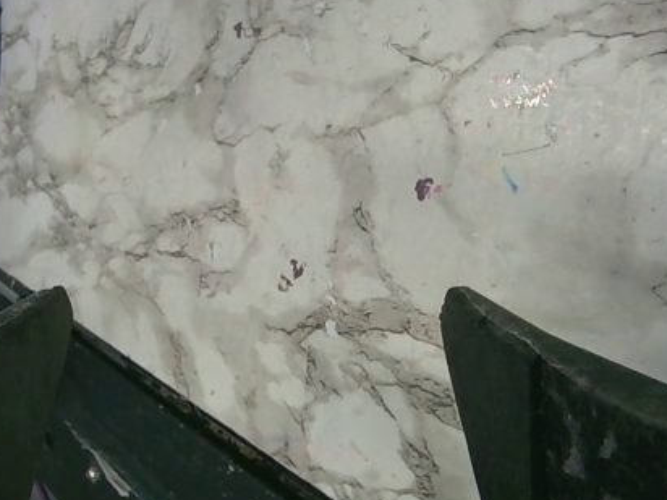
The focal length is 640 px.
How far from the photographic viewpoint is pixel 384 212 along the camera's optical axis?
0.866ft

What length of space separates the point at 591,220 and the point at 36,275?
0.47 m

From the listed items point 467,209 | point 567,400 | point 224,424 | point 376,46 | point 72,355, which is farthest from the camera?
point 72,355

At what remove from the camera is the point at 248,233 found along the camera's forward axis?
1.066 ft

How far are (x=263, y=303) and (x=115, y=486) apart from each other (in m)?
0.20

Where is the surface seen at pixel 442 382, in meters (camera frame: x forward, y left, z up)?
(0.244, -0.040, -0.049)

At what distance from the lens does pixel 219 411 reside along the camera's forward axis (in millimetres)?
341

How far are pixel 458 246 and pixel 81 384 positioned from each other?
33.4 cm

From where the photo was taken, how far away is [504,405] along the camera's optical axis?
0.371 feet

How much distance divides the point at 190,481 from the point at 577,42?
29.5cm

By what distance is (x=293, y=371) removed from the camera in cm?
30.1

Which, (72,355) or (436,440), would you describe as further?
(72,355)

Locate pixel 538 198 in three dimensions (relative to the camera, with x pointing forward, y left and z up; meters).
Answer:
(0.218, -0.068, 0.018)

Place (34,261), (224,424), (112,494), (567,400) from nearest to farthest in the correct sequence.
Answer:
(567,400), (224,424), (112,494), (34,261)

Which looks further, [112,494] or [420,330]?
[112,494]

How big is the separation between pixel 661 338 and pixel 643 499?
0.14 metres

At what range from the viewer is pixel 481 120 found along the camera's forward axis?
23.3 cm

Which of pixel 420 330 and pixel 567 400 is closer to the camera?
pixel 567 400

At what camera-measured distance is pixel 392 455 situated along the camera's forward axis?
0.26m

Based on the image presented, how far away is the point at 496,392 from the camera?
0.12 metres

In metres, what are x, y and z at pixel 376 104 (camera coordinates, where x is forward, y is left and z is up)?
(0.267, -0.018, 0.061)

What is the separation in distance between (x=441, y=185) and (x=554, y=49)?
6.2 cm

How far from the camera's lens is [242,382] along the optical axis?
0.33m
